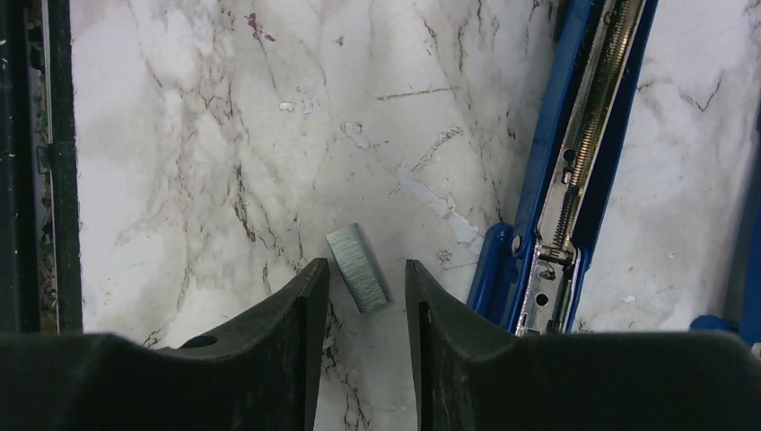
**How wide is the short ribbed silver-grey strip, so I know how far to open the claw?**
About 0.014 m.

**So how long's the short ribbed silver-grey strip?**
About 0.033 m.

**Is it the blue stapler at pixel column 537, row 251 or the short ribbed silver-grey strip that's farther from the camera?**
The short ribbed silver-grey strip.

